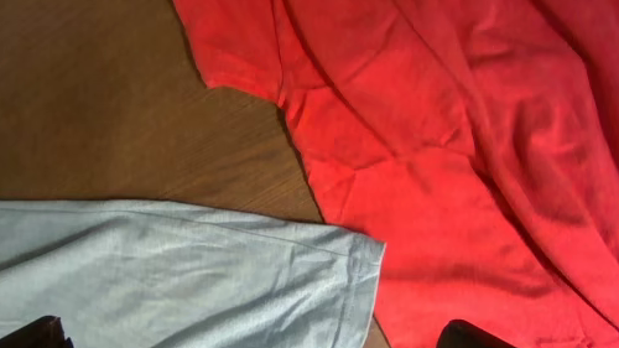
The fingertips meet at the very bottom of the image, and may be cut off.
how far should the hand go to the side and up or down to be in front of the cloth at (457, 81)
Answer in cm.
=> Relative to where the gripper currently aims, the cloth at (457, 81) lies 14.5 cm to the right and 2.5 cm up.
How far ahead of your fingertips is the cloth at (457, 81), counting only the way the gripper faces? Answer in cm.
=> Along the tool axis, the cloth at (457, 81) sits beyond the tool tip by 22.2 cm.
